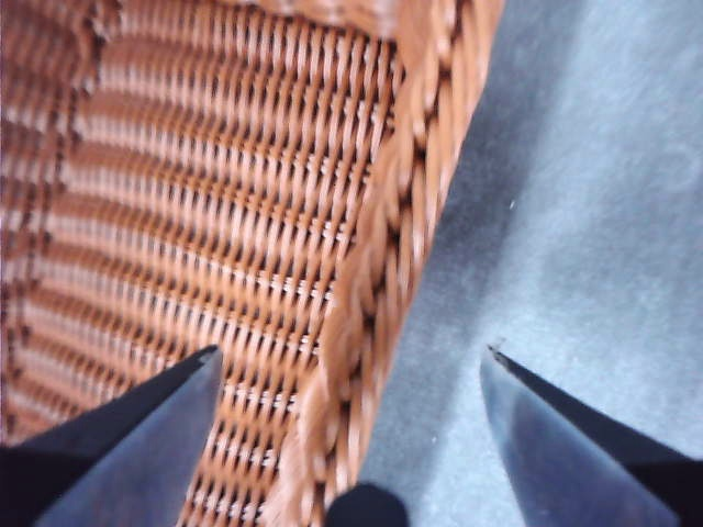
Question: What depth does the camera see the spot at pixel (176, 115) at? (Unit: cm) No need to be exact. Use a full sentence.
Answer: From where the picture was taken, the spot at pixel (176, 115) is about 20 cm away.

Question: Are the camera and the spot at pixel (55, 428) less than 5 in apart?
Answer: yes

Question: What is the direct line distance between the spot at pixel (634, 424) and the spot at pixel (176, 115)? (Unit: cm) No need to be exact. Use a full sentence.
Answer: The vector from the spot at pixel (634, 424) to the spot at pixel (176, 115) has a length of 20 cm.

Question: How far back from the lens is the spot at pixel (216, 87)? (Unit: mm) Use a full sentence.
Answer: The distance from the camera to the spot at pixel (216, 87) is 190 mm.

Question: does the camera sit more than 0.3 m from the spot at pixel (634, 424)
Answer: no

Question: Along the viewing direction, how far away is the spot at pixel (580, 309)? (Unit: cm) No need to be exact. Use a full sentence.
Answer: The spot at pixel (580, 309) has a depth from the camera of 16 cm.

